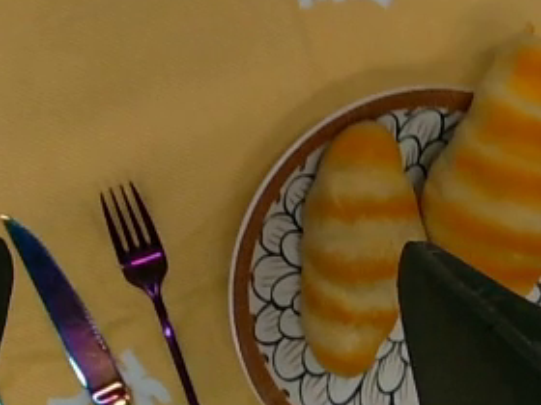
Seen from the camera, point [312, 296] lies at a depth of 15.0 inches.
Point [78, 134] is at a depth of 14.9 inches.
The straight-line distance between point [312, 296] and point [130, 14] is 6.7 inches.
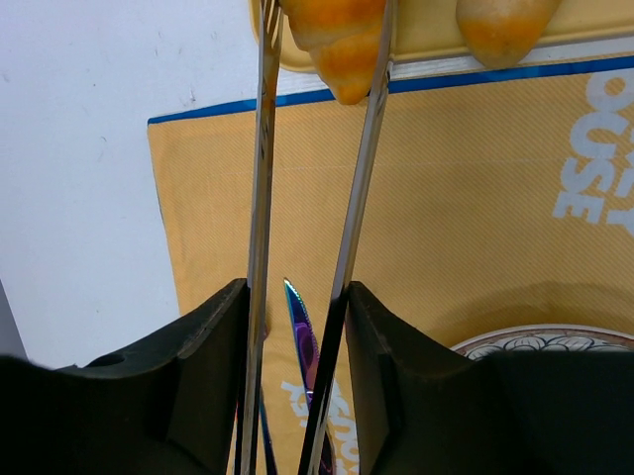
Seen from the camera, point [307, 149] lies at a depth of 10.6 inches.
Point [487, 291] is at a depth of 10.2 inches.
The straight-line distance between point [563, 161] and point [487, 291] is 3.6 inches.
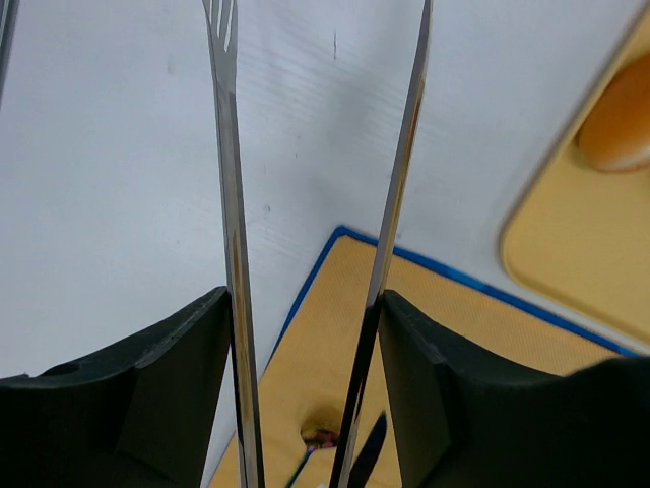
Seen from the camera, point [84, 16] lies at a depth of 9.9 inches.
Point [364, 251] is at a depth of 11.5 inches.
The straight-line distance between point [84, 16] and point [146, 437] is 11.0 inches.
